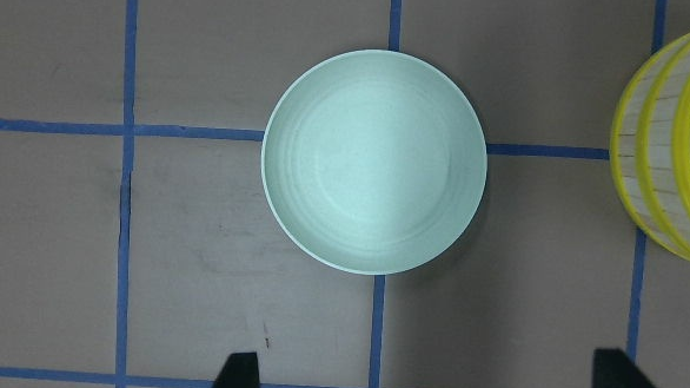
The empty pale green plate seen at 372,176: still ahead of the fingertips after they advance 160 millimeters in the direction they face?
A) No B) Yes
B
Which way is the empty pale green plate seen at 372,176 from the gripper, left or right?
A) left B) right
A
